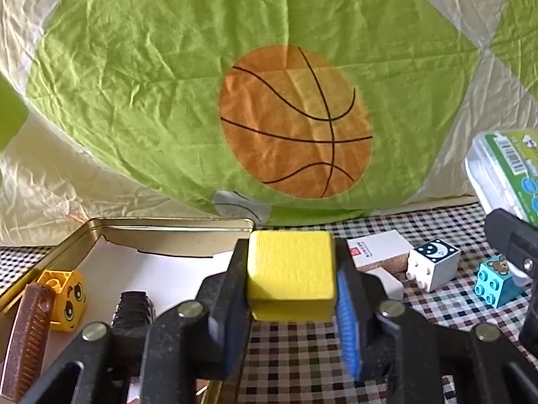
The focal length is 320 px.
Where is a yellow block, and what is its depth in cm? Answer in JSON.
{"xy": [289, 266], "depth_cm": 9.8}
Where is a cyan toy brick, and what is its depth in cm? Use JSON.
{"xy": [496, 285], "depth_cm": 20.4}
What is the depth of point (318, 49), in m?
0.295
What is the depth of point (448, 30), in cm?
30.8
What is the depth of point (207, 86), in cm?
28.9
